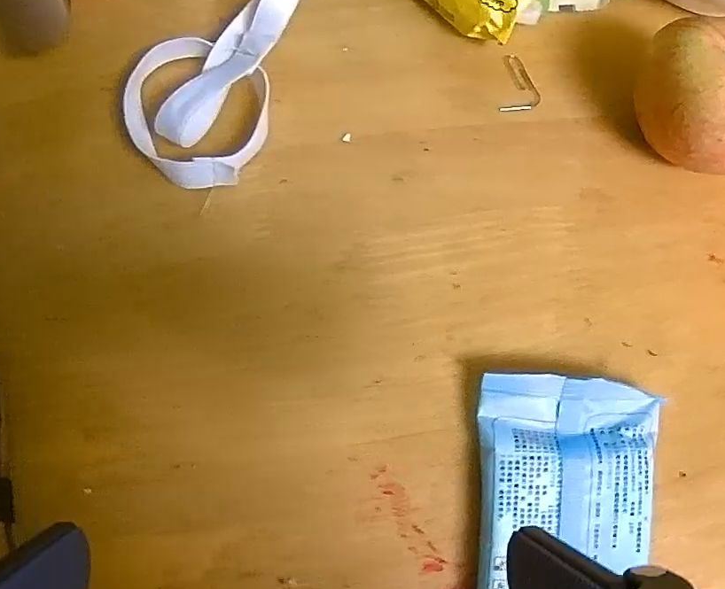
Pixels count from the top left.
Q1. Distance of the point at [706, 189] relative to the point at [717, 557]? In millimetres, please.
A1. 173

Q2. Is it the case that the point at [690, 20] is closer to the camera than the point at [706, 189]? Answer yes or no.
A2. Yes.

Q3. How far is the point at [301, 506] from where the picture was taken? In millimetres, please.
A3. 236

